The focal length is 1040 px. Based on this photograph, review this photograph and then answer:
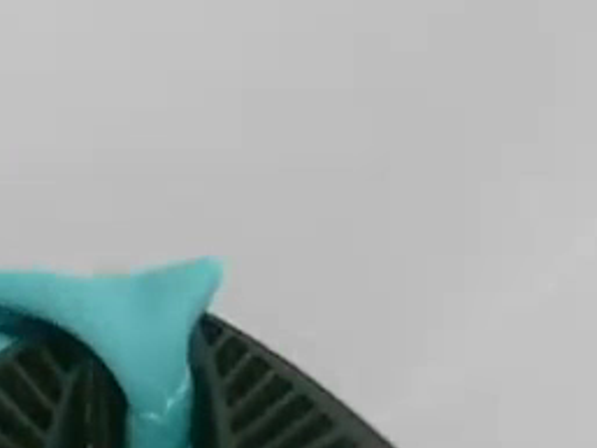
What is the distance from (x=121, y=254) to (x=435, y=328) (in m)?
0.209

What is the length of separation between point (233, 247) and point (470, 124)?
0.502ft

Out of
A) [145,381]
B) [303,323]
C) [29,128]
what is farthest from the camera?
[303,323]

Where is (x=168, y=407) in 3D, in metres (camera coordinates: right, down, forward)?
(-0.015, 0.021, 0.123)

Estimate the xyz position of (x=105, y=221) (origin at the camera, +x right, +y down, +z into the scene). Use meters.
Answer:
(-0.109, -0.001, 0.590)

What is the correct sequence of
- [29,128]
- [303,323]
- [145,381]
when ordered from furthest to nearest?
[303,323] → [29,128] → [145,381]

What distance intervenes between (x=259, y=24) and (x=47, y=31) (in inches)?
4.32

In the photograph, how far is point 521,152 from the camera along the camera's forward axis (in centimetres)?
61.0

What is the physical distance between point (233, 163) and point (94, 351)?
1.516ft

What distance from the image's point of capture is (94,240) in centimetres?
59.5

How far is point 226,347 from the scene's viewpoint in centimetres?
12.4

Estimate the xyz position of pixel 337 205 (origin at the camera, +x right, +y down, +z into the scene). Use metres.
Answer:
(0.023, -0.011, 0.612)

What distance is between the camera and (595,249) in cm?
64.6

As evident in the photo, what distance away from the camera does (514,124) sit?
598 millimetres

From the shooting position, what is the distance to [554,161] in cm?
61.7

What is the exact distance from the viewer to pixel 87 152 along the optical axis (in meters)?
0.563

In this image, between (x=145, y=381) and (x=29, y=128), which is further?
(x=29, y=128)

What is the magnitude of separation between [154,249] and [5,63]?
0.464 feet

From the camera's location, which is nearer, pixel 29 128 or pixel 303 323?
pixel 29 128

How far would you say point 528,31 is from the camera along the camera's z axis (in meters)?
0.564

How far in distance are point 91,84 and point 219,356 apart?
1.441ft

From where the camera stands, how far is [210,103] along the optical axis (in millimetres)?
562
